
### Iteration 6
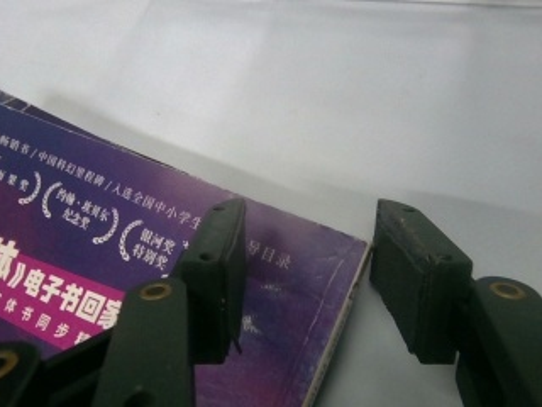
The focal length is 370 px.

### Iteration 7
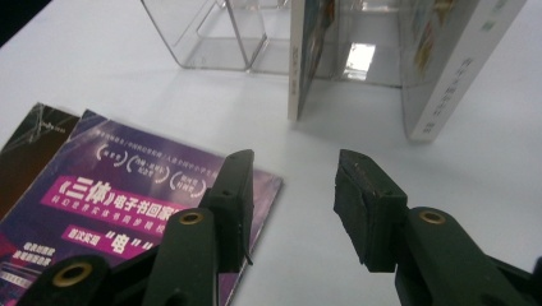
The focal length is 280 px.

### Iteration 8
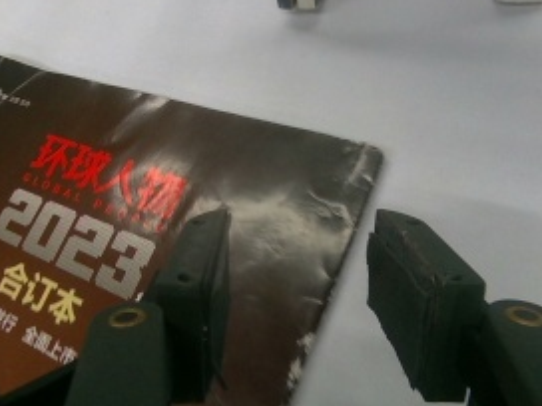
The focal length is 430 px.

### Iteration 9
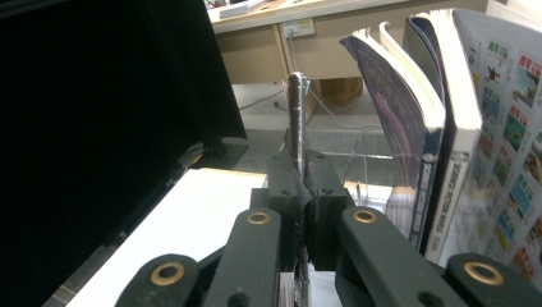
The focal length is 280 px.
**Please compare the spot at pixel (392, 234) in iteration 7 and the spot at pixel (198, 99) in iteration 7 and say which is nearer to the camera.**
The spot at pixel (392, 234) in iteration 7

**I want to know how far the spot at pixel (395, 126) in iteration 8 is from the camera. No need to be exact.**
16 cm

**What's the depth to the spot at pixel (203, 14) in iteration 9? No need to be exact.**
126 cm

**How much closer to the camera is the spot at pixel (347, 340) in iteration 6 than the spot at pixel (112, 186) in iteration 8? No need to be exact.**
7 cm

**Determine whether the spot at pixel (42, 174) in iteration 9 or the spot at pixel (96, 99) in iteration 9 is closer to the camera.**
The spot at pixel (42, 174) in iteration 9

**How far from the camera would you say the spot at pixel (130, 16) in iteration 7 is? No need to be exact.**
36 cm

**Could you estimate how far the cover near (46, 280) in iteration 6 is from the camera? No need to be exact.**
13 cm

